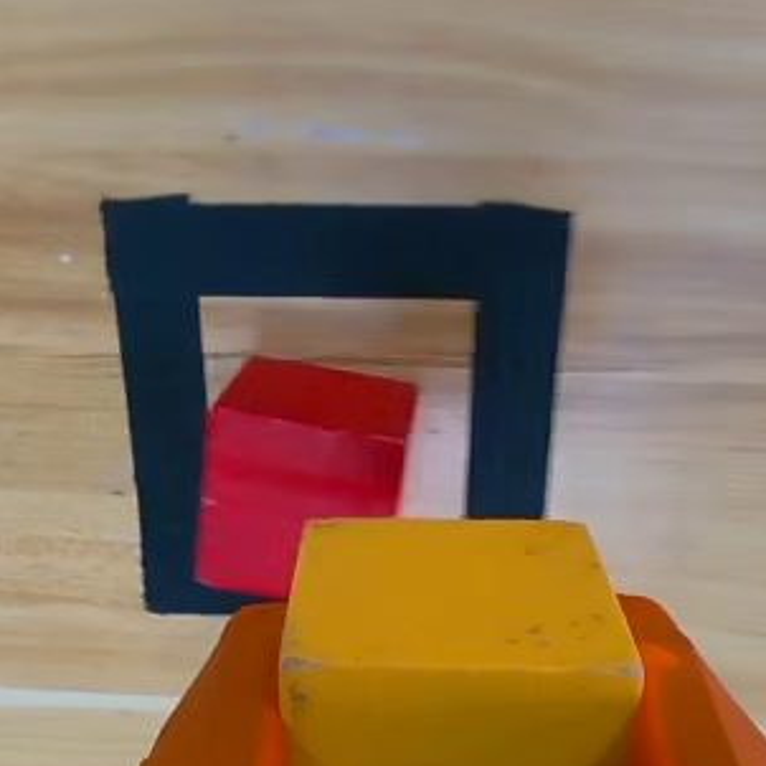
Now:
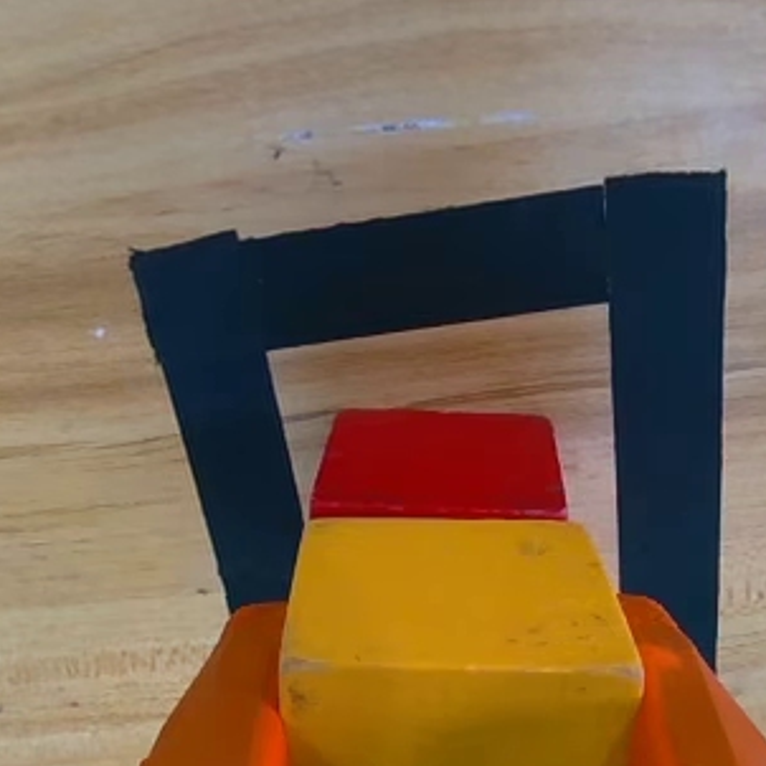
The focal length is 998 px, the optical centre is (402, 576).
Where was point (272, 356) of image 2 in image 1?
[203, 301]
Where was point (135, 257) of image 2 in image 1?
[106, 203]
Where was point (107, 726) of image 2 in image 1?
[17, 603]
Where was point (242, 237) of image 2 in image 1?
[193, 200]
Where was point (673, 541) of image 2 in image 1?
[508, 507]
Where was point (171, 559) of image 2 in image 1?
[94, 461]
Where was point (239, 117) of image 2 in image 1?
[203, 106]
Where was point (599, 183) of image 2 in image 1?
[476, 205]
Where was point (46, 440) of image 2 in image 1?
[6, 342]
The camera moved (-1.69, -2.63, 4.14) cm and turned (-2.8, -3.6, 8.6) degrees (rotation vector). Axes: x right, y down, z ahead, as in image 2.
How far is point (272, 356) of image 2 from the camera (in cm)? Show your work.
Match in image 1: (203, 301)
Lens distortion: small
Without the rotation = (203, 301) rotated by (2.8, 3.6, -8.6) degrees = (223, 280)
Disparity in y = 280 − 356 = -76 px
Pixels from centre = 280 − 576 = -296 px
Depth = (focal length × move down − pixels from centre × move ahead) / disparity = (998 × (-2.63) − (-296) × 4.14) / (-76) = (-2624.74 − (-1225.44)) / (-76) = -1399.3 / (-76) = 18.4 cm
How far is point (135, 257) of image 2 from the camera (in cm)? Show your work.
Match in image 1: (106, 203)
Lens distortion: small
Without the rotation = (106, 203) rotated by (2.8, 3.6, -8.6) degrees = (112, 198)
Disparity in y = 198 − 257 = -59 px
Pixels from centre = 198 − 576 = -378 px
Depth = (focal length × move down − pixels from centre × move ahead) / disparity = (998 × (-2.63) − (-378) × 4.14) / (-59) = (-2624.74 − (-1564.92)) / (-59) = -1059.82 / (-59) = 18.0 cm
